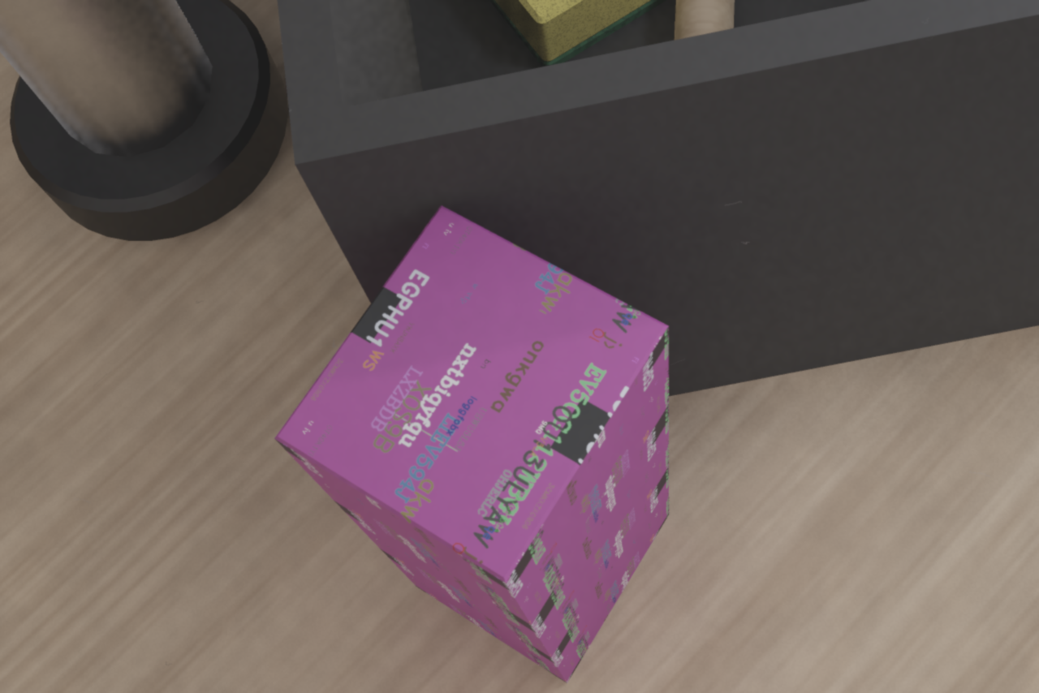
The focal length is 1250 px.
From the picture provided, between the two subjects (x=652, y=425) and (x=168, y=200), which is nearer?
(x=652, y=425)

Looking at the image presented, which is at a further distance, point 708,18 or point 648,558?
point 708,18

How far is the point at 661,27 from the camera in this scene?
56.5 cm

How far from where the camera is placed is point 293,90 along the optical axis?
1.024 ft

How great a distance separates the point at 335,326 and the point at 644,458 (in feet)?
0.656

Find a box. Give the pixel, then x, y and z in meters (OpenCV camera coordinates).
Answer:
[497,437], at (-0.005, 0.022, 0.304)

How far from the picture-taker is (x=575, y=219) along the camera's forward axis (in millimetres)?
353

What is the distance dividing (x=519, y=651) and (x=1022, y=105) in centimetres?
25.6

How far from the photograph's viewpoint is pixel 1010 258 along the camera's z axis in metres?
0.430

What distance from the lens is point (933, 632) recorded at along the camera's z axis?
1.503 feet

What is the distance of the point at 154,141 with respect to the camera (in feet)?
1.731

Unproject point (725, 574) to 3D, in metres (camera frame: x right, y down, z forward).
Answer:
(0.078, 0.086, 0.474)

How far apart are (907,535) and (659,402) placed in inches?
6.75

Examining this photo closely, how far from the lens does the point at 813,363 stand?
0.496m

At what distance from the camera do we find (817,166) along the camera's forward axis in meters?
0.348

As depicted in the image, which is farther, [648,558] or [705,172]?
[648,558]

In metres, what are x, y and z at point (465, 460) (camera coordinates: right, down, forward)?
(-0.013, 0.027, 0.303)

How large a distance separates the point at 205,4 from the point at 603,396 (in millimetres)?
342
